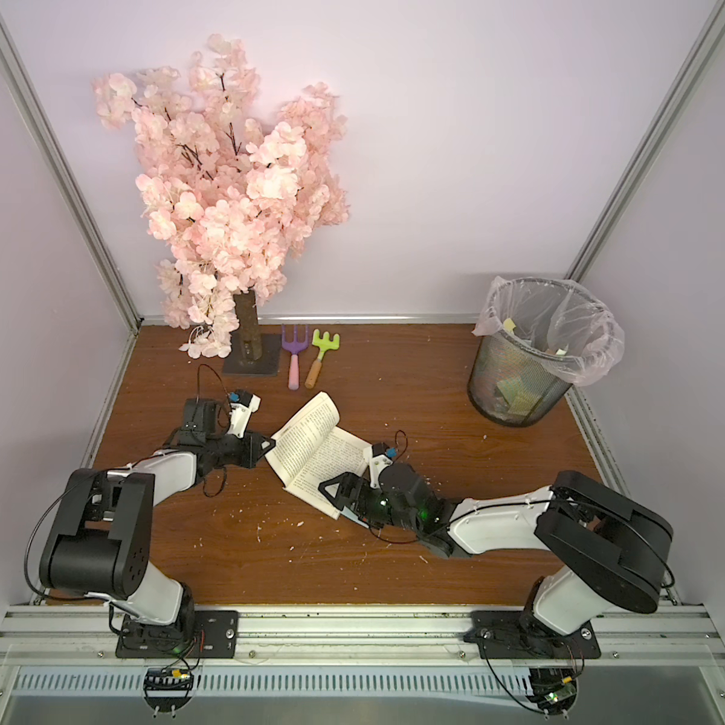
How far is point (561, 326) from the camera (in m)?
0.950
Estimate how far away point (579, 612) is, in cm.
56.6
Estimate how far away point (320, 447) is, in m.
0.967
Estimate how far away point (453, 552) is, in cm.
66.0
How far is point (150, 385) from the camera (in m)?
1.110
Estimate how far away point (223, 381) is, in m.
1.122
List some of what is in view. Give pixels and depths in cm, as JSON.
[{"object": "dark square tree base", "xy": [267, 363], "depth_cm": 114.6}, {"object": "aluminium front rail", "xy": [332, 636], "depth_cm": 76.3}, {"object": "green garden rake toy", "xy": [323, 343], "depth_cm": 118.4}, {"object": "pink cherry blossom tree", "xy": [228, 197], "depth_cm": 68.8}, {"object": "purple garden fork toy", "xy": [294, 347], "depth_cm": 116.9}]
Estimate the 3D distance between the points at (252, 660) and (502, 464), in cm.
62.3
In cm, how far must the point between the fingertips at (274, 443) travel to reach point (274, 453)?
2.2
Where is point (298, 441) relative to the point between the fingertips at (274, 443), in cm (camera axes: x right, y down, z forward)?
5.2, -0.4, -0.8
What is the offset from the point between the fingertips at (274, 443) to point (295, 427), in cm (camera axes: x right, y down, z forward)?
4.5, -3.2, 0.6
